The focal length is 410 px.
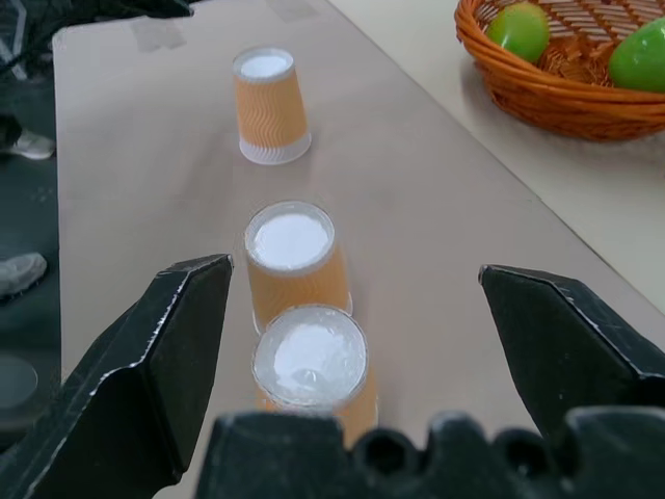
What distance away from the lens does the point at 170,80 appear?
0.49 m

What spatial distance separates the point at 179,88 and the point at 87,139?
11.9cm

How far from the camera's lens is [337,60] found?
0.51m

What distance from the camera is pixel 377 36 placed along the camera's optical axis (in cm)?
55.1

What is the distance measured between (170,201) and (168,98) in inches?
6.65

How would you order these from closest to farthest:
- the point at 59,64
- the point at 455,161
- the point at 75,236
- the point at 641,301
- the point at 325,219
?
the point at 325,219, the point at 641,301, the point at 75,236, the point at 455,161, the point at 59,64

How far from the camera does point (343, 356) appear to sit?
0.18m

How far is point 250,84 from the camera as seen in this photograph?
0.34 m

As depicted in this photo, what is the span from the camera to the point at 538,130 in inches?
16.27

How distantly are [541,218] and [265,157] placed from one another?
24.8 cm

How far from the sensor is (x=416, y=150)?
1.311 ft

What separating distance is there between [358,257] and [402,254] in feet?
0.11

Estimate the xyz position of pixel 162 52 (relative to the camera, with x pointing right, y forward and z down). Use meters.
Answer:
(-0.218, 0.535, -0.256)

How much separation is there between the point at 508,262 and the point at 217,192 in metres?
0.25

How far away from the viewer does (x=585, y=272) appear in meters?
0.31

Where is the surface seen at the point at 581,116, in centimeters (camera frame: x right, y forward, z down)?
(22.4, 36.2, -11.6)

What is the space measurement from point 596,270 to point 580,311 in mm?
289

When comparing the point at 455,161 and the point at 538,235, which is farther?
the point at 455,161

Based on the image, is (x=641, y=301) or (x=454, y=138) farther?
(x=454, y=138)

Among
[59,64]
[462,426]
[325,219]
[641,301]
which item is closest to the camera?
[462,426]

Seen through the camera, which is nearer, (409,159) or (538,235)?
(538,235)

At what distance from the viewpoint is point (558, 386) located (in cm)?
7.3

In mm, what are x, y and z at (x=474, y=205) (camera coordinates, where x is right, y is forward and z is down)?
(125, 354, -36)
